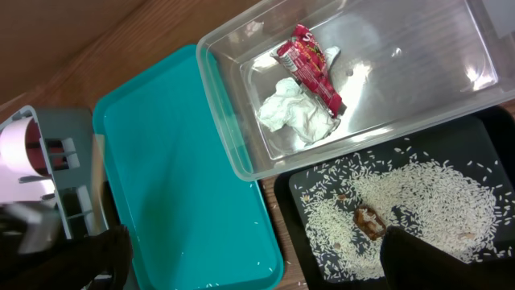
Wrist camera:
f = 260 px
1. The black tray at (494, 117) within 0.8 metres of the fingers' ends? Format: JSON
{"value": true}
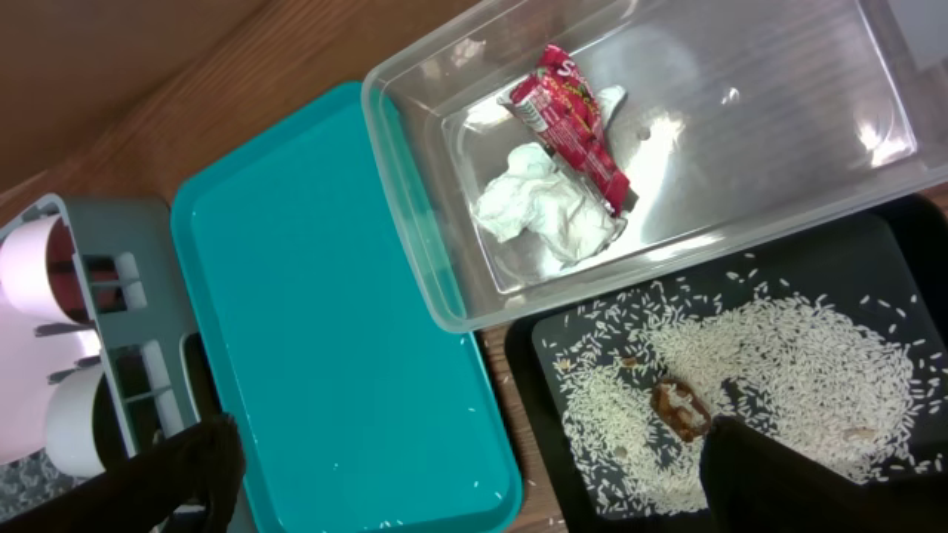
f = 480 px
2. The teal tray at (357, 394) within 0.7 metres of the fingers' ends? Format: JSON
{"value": true}
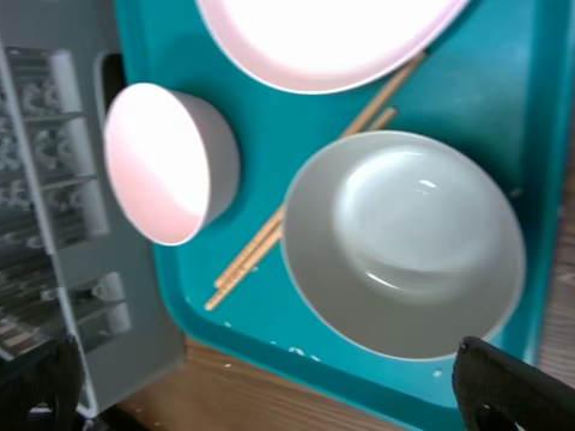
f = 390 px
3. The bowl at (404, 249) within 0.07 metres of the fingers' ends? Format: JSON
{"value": false}
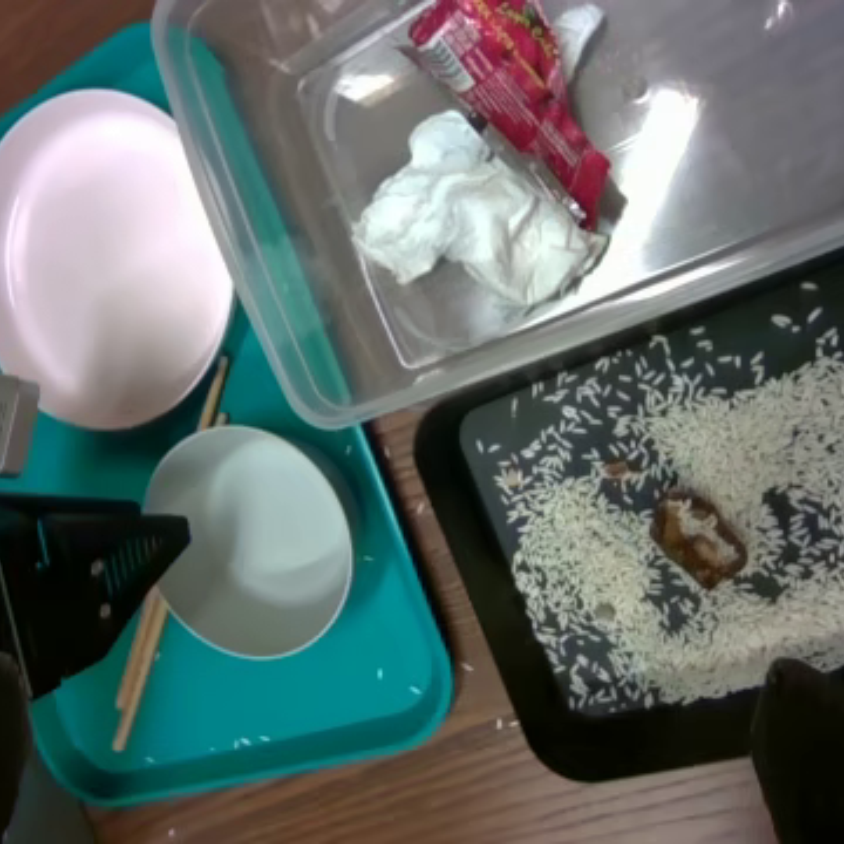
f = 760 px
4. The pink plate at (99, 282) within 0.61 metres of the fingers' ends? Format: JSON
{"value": true}
